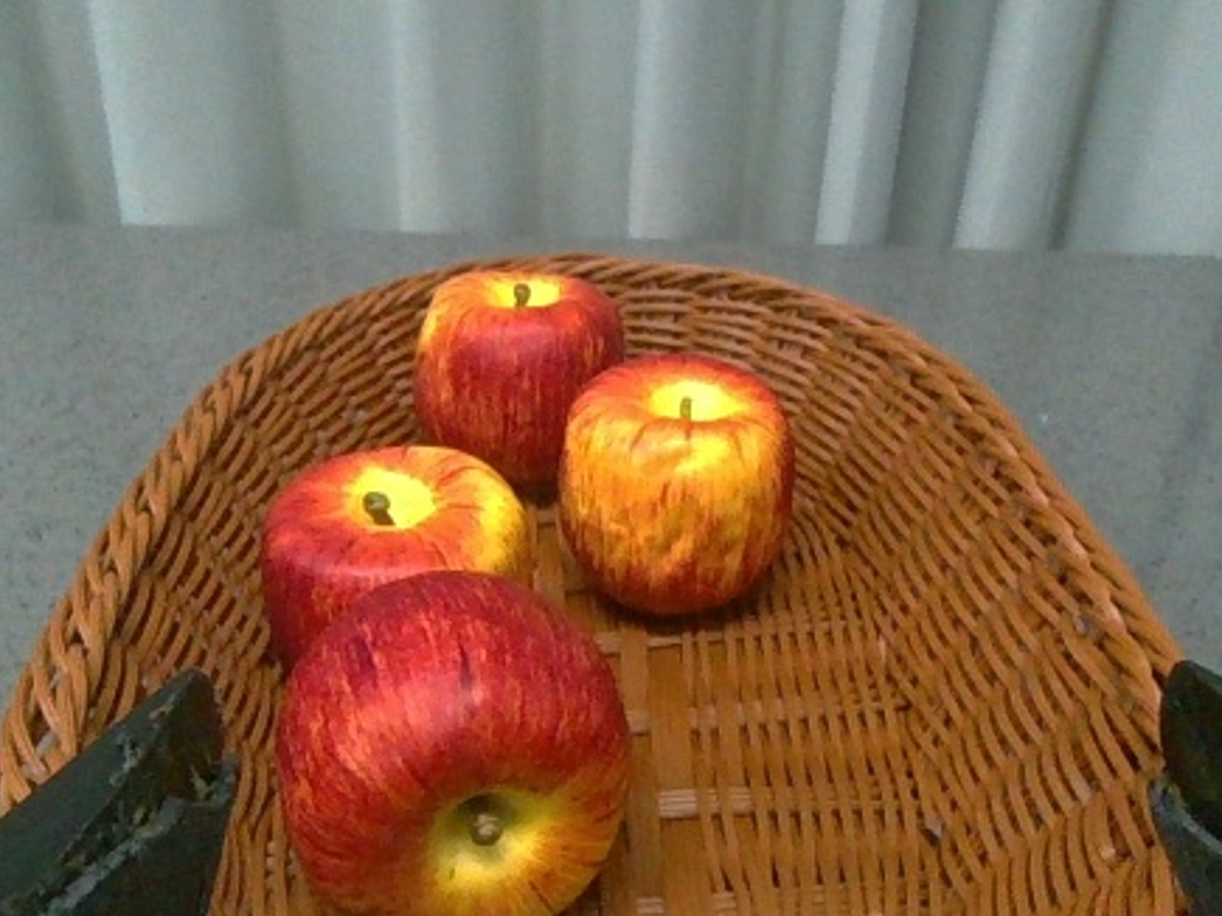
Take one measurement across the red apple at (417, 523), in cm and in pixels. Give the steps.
Actual size ≈ 6.5 cm
Edge pixels: (262, 579), (513, 489)
Size in pixels = √((513 - 262)² + (579 - 489)²) = 267 px
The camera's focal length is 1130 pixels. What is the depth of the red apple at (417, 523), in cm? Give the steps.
Depth = focal length × actual size / size in pixels = 1130 × 6.5 / 267 = 27.5 cm
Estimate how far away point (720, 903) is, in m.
0.247
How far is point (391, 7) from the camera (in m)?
0.590
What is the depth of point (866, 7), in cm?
58.8
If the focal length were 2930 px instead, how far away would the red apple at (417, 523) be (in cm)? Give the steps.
Depth = focal length × actual size / size in pixels = 2930 × 6.5 / 267 = 71.3 cm
